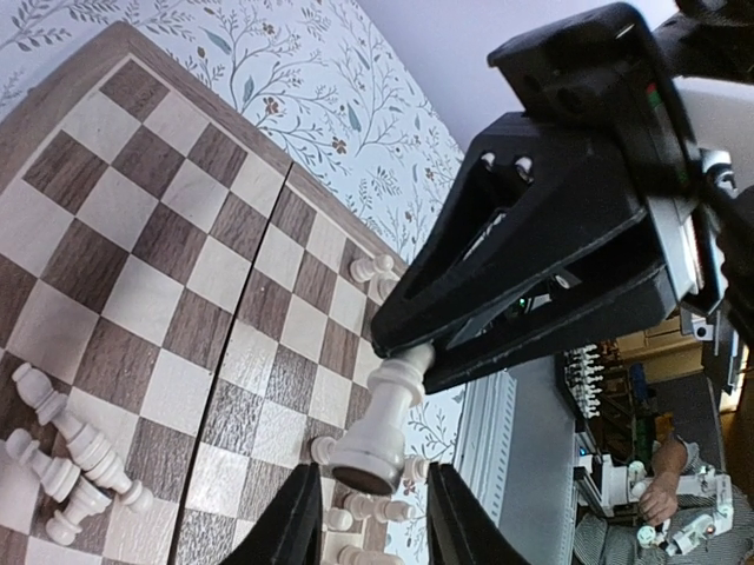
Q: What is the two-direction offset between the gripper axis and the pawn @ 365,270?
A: 0.6 cm to the left, 2.2 cm down
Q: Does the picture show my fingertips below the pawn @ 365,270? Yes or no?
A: yes
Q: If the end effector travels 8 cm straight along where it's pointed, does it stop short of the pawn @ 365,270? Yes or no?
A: yes
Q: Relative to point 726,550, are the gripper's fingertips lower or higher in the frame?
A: higher
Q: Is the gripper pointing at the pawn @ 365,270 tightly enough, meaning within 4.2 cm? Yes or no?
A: yes
